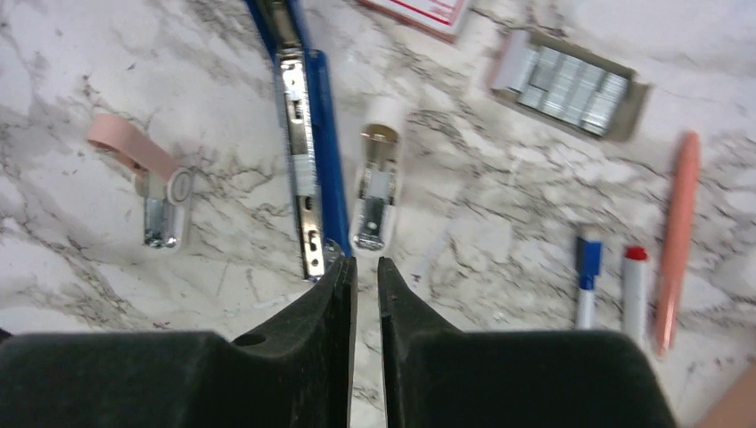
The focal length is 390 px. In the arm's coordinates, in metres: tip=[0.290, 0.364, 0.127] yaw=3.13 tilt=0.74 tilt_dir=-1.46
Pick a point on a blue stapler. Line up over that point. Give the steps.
Blue stapler: at (300, 64)
Where the gripper would land: (390, 223)
Gap right in the picture ≈ -0.048 m
Gap up in the picture ≈ 0.094 m
Picture right, in the arm's axes = (cos(yaw), sin(yaw)) = (cos(3.13), sin(3.13)) = (-1.000, 0.012)
Picture up, in the arm's axes = (-sin(yaw), cos(yaw)) = (-0.012, -1.000)
Move = gap right × picture right + gap up × picture up = -0.048 × (-1.000, 0.012) + 0.094 × (-0.012, -1.000) = (0.047, -0.095) m
Goal = tip + move = (0.290, 0.364) + (0.047, -0.095) = (0.337, 0.269) m
Distance to move = √(0.047² + (-0.095)²) = 0.106 m
Lined up before moving (within 0.02 m)? 0.106 ≥ 0.02, so no
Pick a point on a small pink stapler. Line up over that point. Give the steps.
Small pink stapler: at (164, 178)
Where the gripper would land: (390, 223)
Gap right in the picture ≈ -0.140 m
Gap up in the picture ≈ 0.030 m
Picture right, in the arm's axes = (cos(yaw), sin(yaw)) = (cos(3.13), sin(3.13)) = (-1.000, 0.012)
Picture up, in the arm's axes = (-sin(yaw), cos(yaw)) = (-0.012, -1.000)
Move = gap right × picture right + gap up × picture up = -0.140 × (-1.000, 0.012) + 0.030 × (-0.012, -1.000) = (0.140, -0.032) m
Goal = tip + move = (0.290, 0.364) + (0.140, -0.032) = (0.430, 0.332) m
Distance to move = √(0.140² + (-0.032)²) = 0.144 m
Lined up before moving (within 0.02 m)? 0.144 ≥ 0.02, so no
